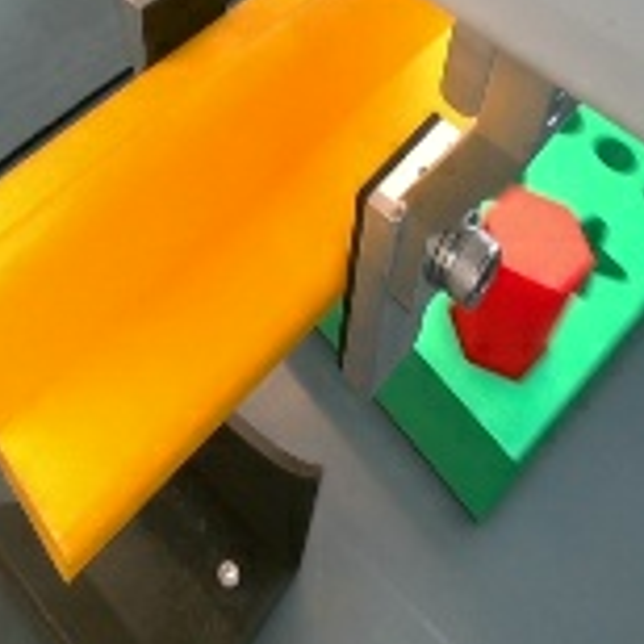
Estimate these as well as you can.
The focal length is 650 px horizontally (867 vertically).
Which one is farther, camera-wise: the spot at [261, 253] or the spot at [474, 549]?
the spot at [474, 549]
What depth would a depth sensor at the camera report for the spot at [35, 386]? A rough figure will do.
approximately 122 millimeters
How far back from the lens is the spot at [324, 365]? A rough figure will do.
approximately 391 millimeters
